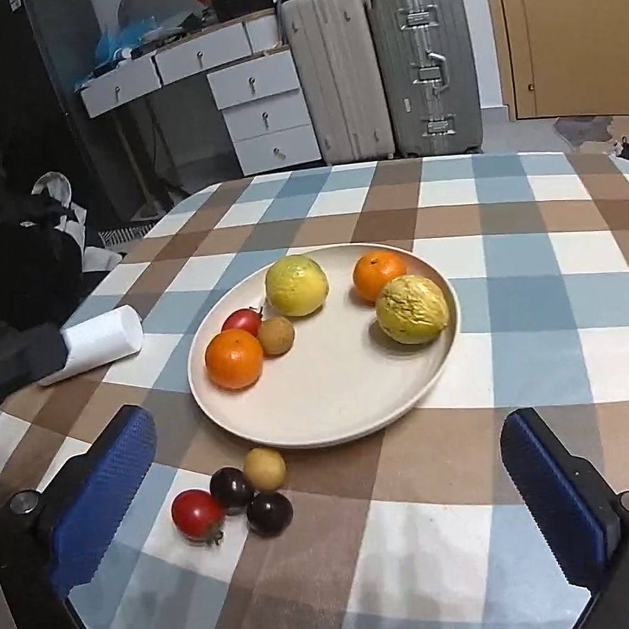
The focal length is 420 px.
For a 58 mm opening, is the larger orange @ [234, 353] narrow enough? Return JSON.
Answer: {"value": true}
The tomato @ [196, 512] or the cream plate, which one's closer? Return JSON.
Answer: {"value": "tomato"}
